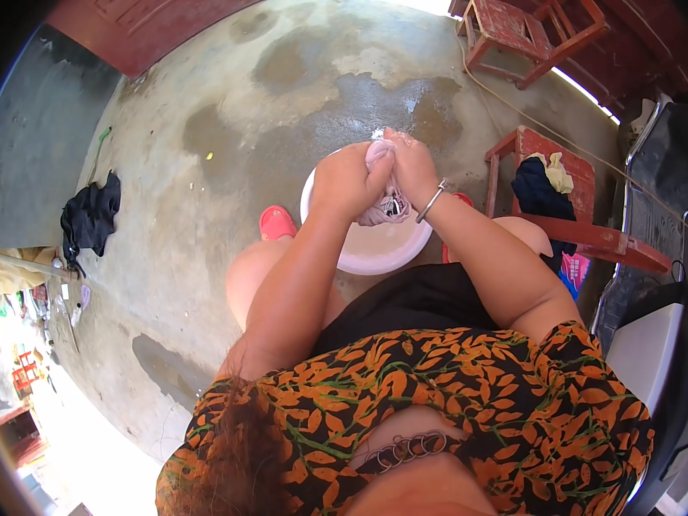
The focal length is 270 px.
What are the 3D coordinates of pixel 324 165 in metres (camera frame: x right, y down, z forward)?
(-0.025, -0.115, 0.318)

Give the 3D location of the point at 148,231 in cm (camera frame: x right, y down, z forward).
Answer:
(-79.2, -11.1, 85.3)

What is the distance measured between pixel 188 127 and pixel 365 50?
737 mm

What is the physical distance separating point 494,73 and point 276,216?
0.947 meters

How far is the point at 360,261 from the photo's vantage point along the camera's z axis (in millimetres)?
699

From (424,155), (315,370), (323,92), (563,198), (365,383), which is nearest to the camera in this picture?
(365,383)

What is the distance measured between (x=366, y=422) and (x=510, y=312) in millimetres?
217

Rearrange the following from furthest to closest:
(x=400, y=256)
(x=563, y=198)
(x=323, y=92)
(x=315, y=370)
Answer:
(x=323, y=92) → (x=400, y=256) → (x=563, y=198) → (x=315, y=370)

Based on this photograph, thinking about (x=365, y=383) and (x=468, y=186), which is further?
(x=468, y=186)

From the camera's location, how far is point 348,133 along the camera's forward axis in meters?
0.791

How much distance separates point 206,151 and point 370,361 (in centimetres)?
93.1

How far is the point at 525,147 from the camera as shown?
19.94 inches

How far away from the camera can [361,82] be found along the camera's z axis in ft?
2.583

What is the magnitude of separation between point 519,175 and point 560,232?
159 millimetres

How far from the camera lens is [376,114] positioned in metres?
0.778

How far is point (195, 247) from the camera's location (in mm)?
829

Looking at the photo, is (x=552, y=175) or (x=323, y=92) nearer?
(x=552, y=175)

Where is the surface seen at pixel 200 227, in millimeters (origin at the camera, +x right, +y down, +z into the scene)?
(-502, -108, 826)

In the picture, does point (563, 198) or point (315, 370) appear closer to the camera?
point (315, 370)

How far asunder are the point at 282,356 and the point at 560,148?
81.1 centimetres

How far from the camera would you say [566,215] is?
41.1 centimetres

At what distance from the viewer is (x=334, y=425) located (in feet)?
0.581

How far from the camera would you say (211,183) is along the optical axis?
2.714ft
